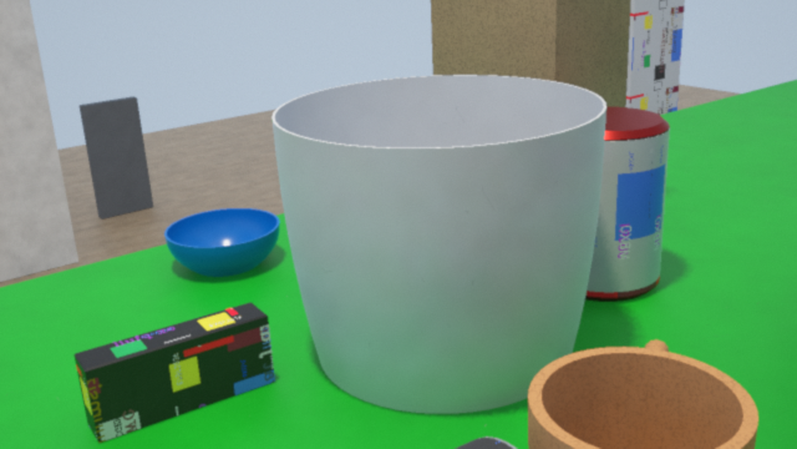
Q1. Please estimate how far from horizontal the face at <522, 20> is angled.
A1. Roughly 90 degrees

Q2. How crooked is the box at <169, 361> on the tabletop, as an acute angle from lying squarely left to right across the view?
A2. Roughly 33 degrees

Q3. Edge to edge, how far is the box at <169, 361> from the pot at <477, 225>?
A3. Roughly 0.02 meters

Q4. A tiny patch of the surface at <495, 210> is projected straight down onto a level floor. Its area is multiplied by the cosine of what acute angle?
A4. Roughly 88 degrees

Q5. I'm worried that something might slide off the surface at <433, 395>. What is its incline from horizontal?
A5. Roughly 79 degrees

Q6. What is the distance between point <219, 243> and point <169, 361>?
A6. Roughly 0.23 meters

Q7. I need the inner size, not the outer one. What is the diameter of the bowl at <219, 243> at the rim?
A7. Roughly 0.08 meters

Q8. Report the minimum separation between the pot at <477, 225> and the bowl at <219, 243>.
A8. Roughly 0.09 meters

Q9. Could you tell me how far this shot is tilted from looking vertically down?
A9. Roughly 70 degrees

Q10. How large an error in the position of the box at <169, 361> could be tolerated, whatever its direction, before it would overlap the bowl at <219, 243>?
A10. Roughly 0.12 meters

